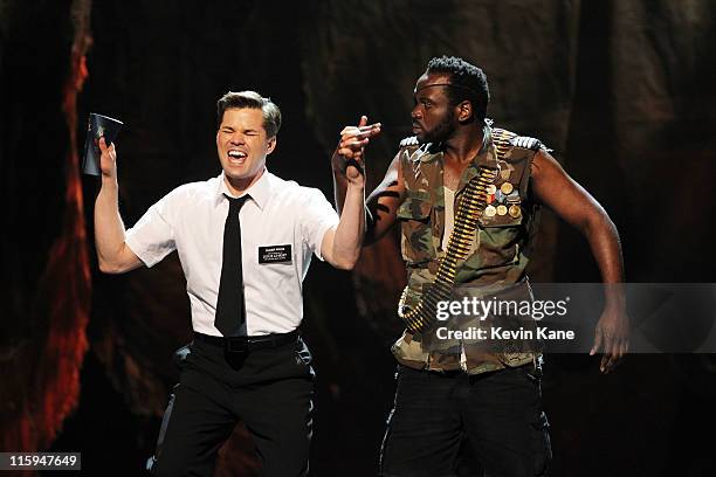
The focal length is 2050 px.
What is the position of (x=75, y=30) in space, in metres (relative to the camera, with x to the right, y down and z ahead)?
(-1.40, -1.03, 10.19)

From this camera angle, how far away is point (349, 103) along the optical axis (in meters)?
9.71

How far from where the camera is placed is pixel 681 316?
9.25 m

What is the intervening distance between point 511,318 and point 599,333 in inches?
13.4

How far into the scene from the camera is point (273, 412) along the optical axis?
24.8 feet

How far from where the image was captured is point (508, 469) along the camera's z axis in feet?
24.4

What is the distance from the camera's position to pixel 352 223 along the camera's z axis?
7.28 m

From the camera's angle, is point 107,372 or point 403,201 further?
point 107,372

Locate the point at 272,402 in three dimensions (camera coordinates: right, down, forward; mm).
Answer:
(-318, 609, 7590)

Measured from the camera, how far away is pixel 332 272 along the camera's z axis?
392 inches

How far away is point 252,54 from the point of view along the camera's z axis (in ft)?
32.2

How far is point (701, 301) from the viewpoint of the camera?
9219 millimetres

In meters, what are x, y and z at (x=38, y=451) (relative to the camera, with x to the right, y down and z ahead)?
(-1.62, 1.08, 10.41)

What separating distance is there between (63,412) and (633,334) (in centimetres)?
298

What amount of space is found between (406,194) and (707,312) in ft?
6.31

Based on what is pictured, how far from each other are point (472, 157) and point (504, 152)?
5.9 inches

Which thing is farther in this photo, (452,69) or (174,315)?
(174,315)

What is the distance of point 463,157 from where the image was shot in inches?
311

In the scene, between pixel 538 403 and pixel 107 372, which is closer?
pixel 538 403

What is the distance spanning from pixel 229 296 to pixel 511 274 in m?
1.06

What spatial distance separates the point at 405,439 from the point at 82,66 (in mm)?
3365
